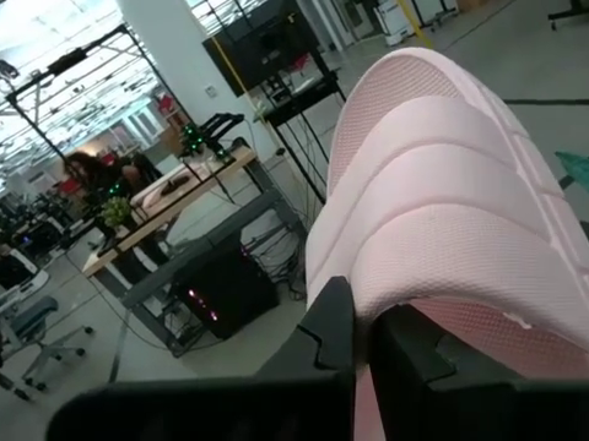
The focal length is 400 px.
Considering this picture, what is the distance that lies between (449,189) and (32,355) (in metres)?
4.74

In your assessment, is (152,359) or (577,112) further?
(152,359)

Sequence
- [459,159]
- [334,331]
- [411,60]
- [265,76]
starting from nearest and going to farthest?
[334,331]
[459,159]
[411,60]
[265,76]

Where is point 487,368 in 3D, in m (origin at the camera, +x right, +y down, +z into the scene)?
(0.029, 0.023, 0.058)

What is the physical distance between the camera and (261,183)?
2617 millimetres

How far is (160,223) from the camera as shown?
8.098ft

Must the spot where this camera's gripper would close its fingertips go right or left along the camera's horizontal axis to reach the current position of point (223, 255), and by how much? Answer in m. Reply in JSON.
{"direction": "left", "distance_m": 0.434}

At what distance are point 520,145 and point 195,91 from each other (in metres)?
4.62

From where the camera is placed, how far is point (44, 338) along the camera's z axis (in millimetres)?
4175

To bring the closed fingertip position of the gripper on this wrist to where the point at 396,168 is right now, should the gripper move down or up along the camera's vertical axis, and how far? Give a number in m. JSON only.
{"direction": "up", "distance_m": 0.035}

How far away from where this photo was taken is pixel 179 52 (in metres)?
4.21

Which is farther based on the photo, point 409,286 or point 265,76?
point 265,76

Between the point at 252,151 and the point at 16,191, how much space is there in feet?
11.86

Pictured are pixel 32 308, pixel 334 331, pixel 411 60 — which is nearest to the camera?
pixel 334 331

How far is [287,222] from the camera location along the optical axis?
2740mm

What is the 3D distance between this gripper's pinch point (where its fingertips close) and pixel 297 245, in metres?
2.67

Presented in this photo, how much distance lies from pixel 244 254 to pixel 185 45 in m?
2.79

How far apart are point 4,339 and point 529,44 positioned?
541.3cm

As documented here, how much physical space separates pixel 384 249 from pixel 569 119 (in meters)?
2.93

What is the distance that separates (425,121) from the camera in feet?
0.38

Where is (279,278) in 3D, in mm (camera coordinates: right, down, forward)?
(-98, 396, 2709)

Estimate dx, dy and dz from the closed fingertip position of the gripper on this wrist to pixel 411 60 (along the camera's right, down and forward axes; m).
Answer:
(0.025, -0.079, 0.035)

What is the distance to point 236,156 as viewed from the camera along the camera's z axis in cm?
256.2

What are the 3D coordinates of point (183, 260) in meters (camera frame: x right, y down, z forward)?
(-0.679, 0.247, 2.502)

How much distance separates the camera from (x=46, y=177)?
15.582ft

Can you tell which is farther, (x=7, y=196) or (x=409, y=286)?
(x=7, y=196)

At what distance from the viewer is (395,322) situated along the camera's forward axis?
0.08m
